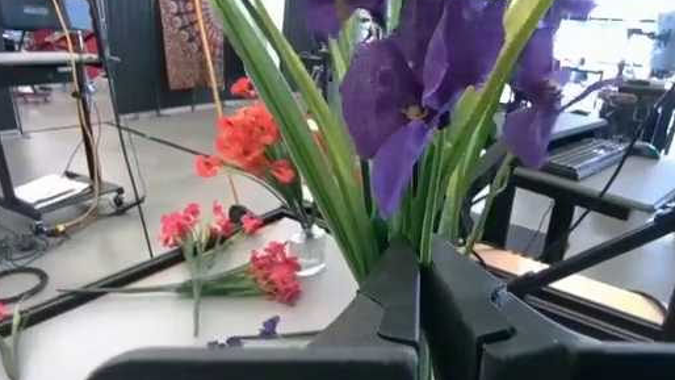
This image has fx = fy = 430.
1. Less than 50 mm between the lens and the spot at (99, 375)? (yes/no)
Yes
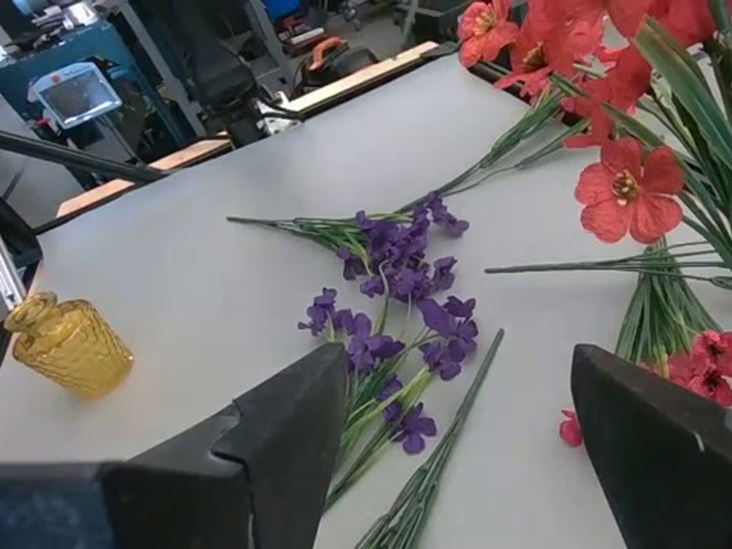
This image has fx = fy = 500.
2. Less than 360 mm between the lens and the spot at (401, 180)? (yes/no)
No
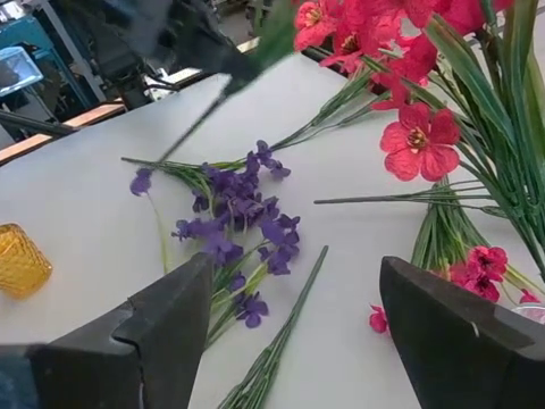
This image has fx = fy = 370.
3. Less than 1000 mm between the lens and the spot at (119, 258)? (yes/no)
Yes
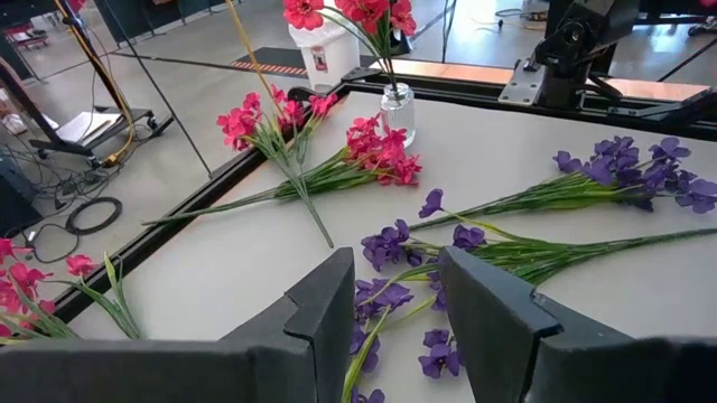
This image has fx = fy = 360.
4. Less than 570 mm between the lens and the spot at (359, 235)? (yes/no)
Yes
